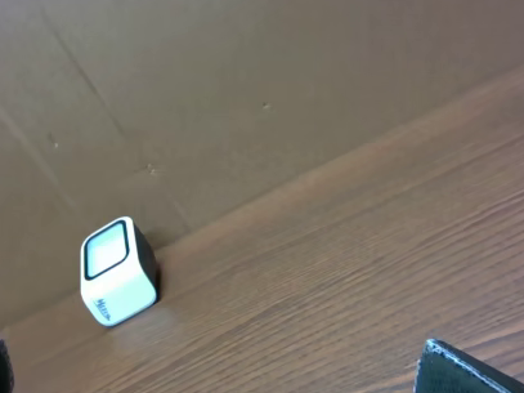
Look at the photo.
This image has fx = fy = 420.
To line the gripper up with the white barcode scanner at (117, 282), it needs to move 0.121 m to the left.
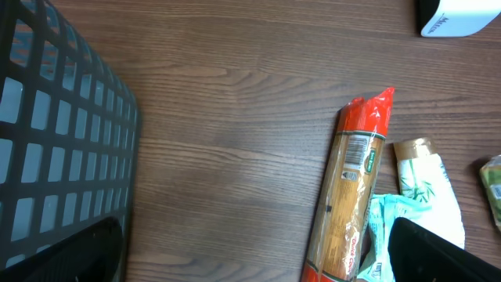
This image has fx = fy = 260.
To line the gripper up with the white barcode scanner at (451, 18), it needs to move 0.282 m to the right.
